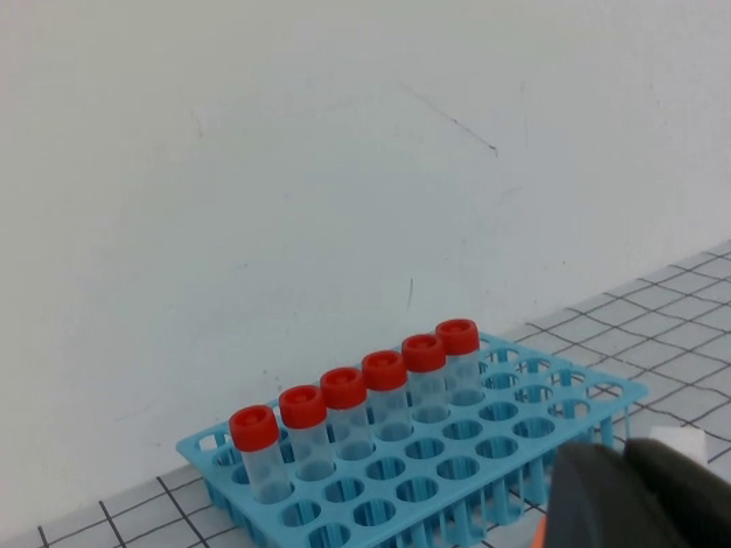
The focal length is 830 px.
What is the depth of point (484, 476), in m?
0.502
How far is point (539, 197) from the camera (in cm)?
80.1
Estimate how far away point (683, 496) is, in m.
0.095
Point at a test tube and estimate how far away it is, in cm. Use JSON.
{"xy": [253, 424], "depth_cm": 51.3}
